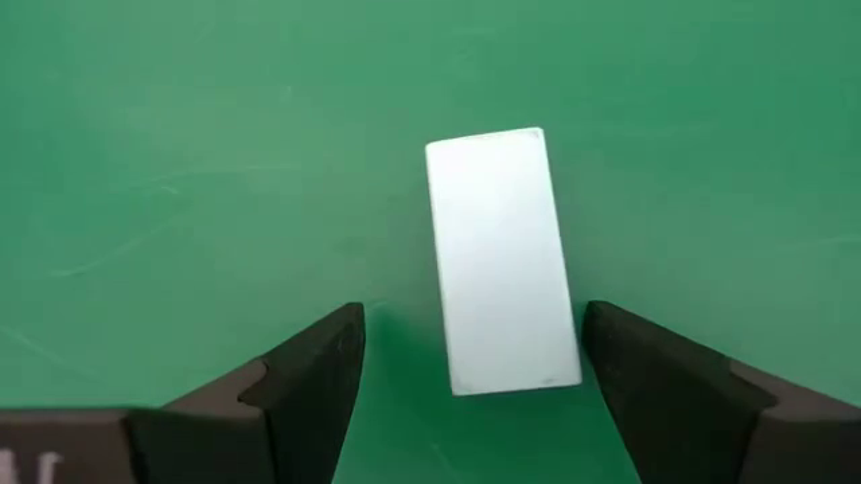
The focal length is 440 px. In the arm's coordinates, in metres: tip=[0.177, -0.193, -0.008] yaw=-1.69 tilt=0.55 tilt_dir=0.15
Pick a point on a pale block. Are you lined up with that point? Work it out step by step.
Pale block: pixel (501, 260)
Where the gripper would land: (474, 318)
Offset right in the picture: about 0.007 m
Offset up in the picture: about 0.012 m
Picture right, in the arm's axes = (cos(yaw), sin(yaw)) = (cos(-1.69), sin(-1.69)) = (-0.119, -0.993)
Picture up, in the arm's axes = (-sin(yaw), cos(yaw)) = (0.993, -0.119)
Move = offset right * picture right + offset up * picture up = 0.007 * (-0.119, -0.993) + 0.012 * (0.993, -0.119) = (0.011, -0.008) m
Goal = tip + move = (0.177, -0.193) + (0.011, -0.008) = (0.188, -0.201) m
Distance to move = sqrt(0.011^2 + (-0.008)^2) = 0.014 m
Lined up (within 0.02 m)? 0.014 < 0.02, so yes
